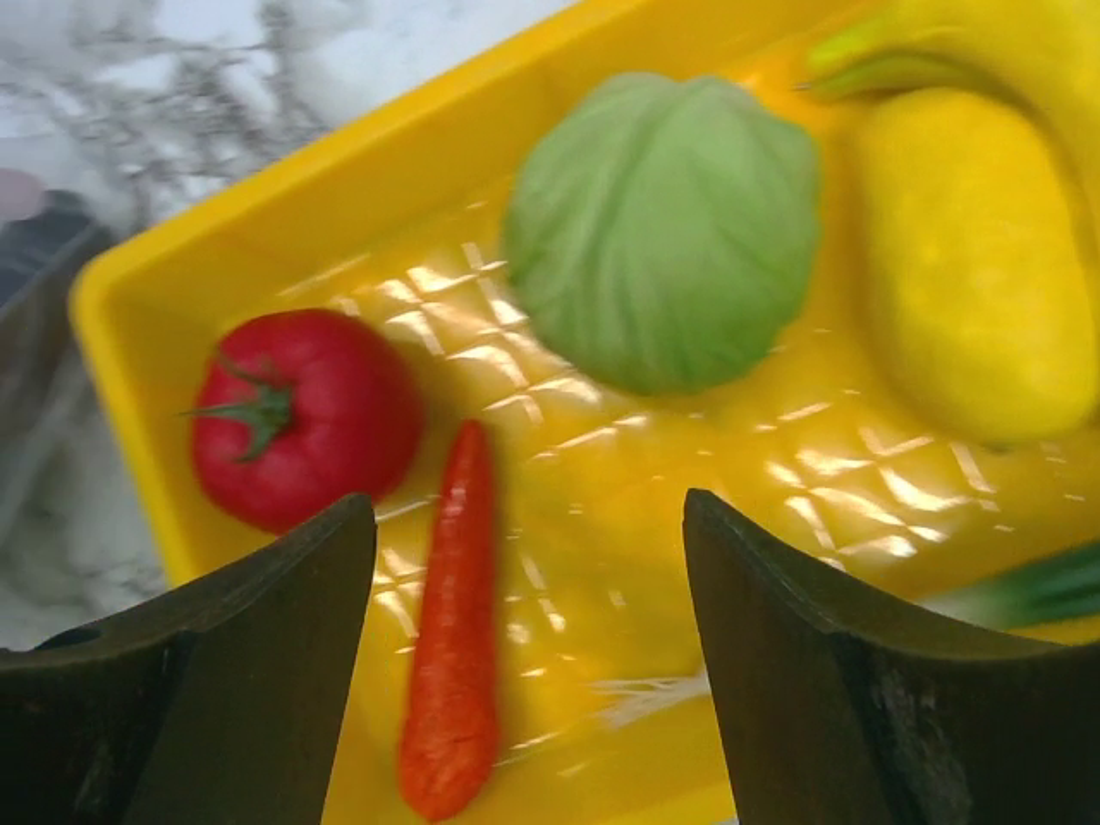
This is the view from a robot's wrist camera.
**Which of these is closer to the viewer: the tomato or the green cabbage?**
The green cabbage is closer.

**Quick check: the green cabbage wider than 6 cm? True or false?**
True.

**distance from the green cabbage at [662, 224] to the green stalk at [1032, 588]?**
It comes to 15.2 cm.

